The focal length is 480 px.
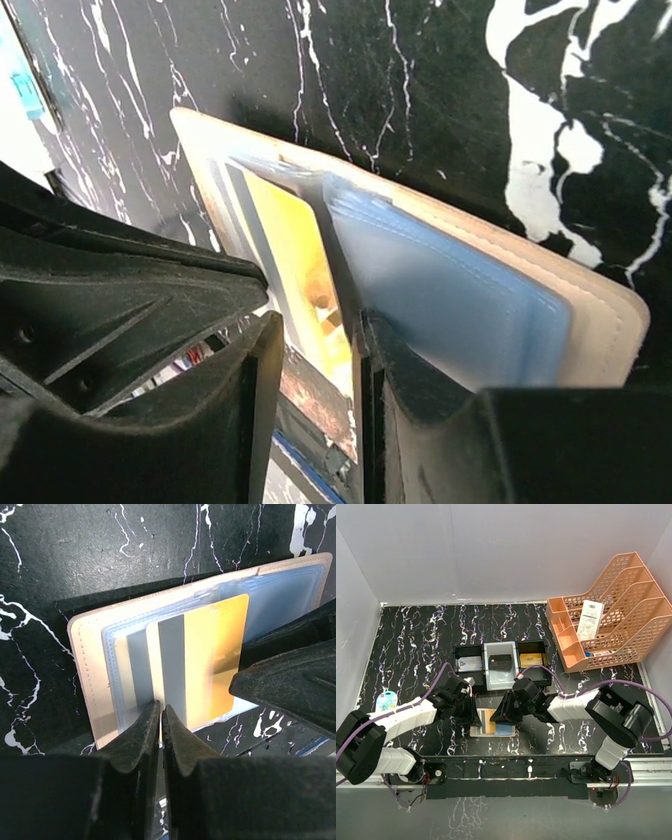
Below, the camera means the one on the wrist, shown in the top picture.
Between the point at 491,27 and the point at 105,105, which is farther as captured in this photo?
the point at 105,105

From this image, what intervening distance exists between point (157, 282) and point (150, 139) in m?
0.112

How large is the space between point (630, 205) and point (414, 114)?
4.6cm

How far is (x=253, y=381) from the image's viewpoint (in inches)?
3.80

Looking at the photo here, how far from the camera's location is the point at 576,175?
8.1 cm

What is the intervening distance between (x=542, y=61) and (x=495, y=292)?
0.150 feet

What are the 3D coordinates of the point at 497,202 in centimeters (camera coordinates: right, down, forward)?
(3.2, -1.0, 9.6)

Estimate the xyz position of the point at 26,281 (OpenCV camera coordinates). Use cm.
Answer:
(-9.5, 0.9, 14.8)

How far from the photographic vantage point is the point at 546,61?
76 mm

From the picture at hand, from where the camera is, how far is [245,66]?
145 mm

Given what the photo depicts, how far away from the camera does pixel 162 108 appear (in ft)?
0.694

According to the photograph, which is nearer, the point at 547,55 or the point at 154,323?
the point at 547,55

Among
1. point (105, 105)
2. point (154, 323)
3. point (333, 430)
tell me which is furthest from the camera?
point (105, 105)

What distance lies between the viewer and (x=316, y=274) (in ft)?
0.506

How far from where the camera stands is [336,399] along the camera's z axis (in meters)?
0.213

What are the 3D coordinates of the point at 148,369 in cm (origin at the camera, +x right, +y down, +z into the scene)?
(-7.0, 4.3, 17.8)

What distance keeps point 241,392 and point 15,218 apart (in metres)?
0.116

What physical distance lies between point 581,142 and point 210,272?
0.429ft

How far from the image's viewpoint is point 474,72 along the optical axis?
87 millimetres

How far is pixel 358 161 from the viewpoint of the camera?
124 millimetres

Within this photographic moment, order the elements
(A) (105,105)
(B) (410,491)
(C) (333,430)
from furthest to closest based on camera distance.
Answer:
(A) (105,105) > (C) (333,430) > (B) (410,491)

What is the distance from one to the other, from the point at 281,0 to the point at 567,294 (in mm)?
94

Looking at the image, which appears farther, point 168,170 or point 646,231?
point 168,170
